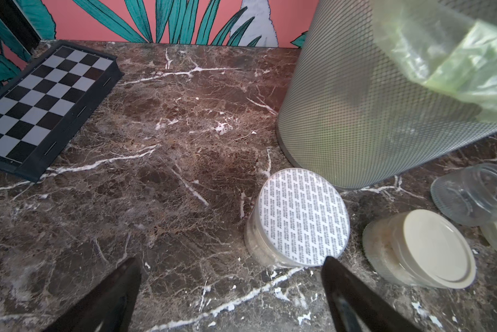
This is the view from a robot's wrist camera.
range to the white dotted lid located at column 304, row 219 ... 0.164 m
L/R offset from the fingertips to the white dotted lid located at column 304, row 219 ... Right: 0.067 m
the jar located at column 416, row 249 offset from gripper (L/R) ... Right: 0.210 m
lateral correction for the beige lid located at column 435, row 253 ... Right
the jar located at column 416, row 249 along-axis offset from the jaw tips ... 0.080 m
TCP to the beige lid located at column 435, row 253 along tool axis ... 0.079 m
